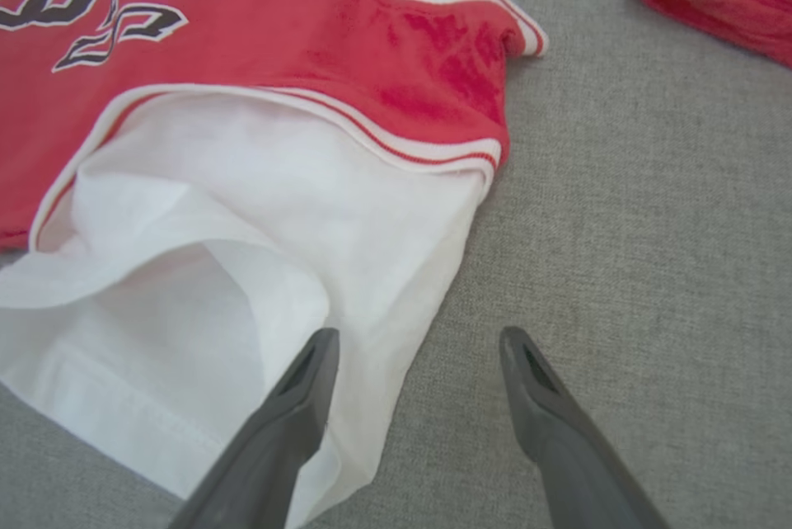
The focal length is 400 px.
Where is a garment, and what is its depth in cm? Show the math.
Pixel: (254, 213)
Opposite edges: (80, 142), (444, 292)
Apparent size = √((444 − 80)² + (292 − 142)²) = 394 px
Physical size ≈ 11.2 cm
Depth = focal length × physical size ÷ apparent size = 400 × 11.2 ÷ 394 = 11.4 cm
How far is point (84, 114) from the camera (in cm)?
15.7
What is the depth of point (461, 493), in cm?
10.9
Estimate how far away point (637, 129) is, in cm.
13.4
